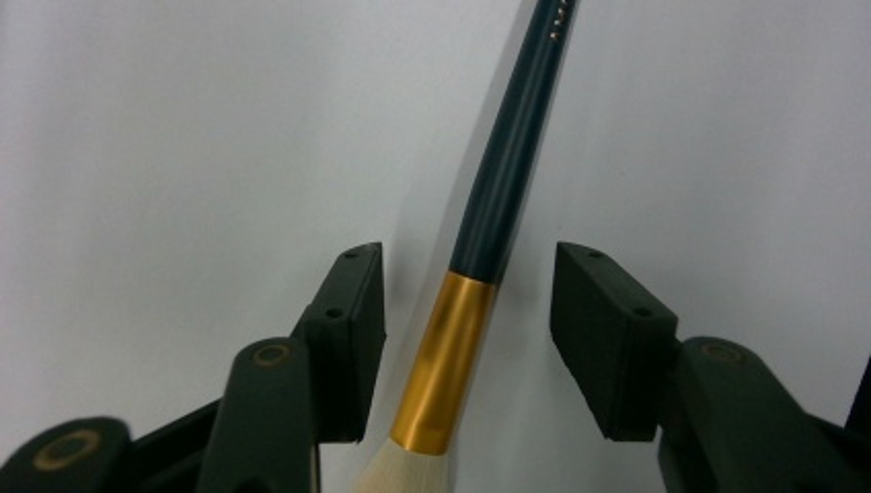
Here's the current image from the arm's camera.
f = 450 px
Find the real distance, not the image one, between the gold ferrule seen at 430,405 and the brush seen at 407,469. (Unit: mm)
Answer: About 18 millimetres.
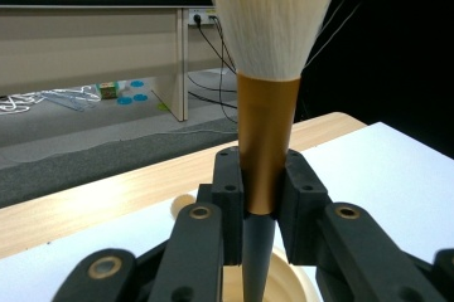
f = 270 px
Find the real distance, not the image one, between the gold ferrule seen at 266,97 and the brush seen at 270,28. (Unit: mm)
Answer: About 18 millimetres.
